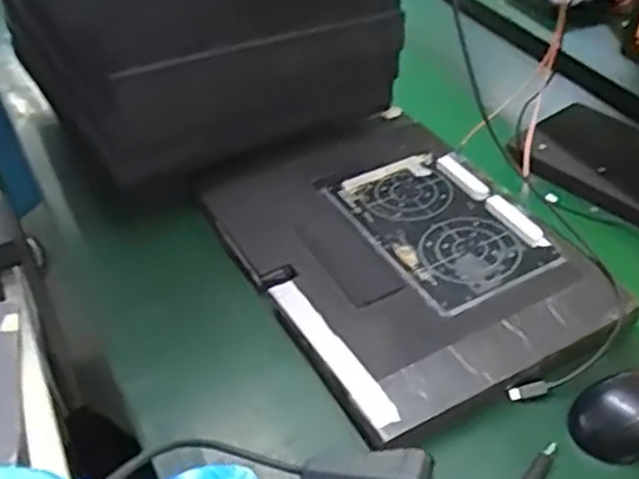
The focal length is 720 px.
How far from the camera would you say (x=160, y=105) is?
25.21 inches

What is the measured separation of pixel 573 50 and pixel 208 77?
76.8 cm

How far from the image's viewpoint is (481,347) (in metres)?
0.549

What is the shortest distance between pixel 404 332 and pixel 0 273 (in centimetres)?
47.4

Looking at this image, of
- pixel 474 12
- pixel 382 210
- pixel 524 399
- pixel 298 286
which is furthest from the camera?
pixel 474 12

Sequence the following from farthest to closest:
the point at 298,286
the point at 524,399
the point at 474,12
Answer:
the point at 474,12, the point at 298,286, the point at 524,399

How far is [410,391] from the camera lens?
52.6 centimetres

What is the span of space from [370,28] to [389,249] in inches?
8.71

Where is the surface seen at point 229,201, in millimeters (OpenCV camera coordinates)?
(-82, -36, 696)

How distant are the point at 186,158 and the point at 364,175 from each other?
170 mm

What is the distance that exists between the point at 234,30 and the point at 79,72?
0.128 m

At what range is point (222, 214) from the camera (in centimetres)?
68.7

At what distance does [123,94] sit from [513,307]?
1.200 ft

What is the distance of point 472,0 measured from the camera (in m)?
1.228

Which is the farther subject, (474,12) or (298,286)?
(474,12)

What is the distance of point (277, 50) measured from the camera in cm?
66.5

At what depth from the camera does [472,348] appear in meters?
0.548

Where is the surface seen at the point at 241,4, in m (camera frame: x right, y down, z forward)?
(-0.062, -0.195, 0.620)

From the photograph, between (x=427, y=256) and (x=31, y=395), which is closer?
(x=427, y=256)

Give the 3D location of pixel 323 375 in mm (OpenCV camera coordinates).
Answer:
(5, 106, 556)

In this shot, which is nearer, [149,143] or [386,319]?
[386,319]

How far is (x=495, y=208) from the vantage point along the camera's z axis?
0.668 meters

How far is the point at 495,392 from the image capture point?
535mm
